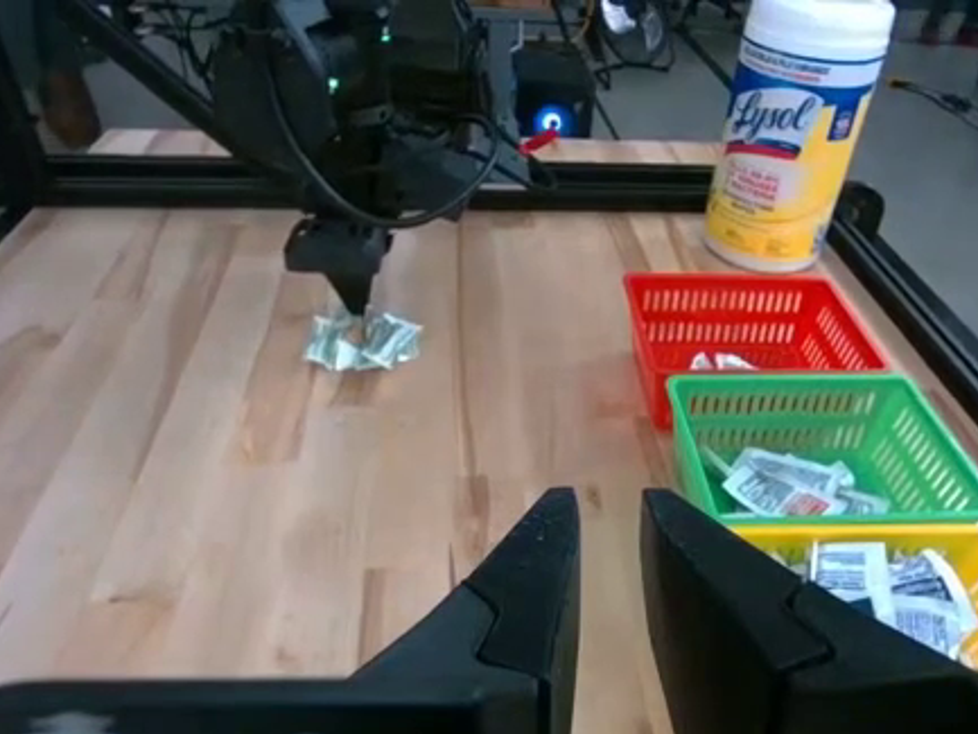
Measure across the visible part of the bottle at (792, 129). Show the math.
True size ≈ 10.3 cm
Edge pixels: (727, 115), (855, 143)
Size in pixels = sqrt((855 - 727)^2 + (143 - 115)^2) = 131 px
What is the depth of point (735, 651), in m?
0.068
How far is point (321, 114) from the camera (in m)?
0.368
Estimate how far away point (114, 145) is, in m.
0.731
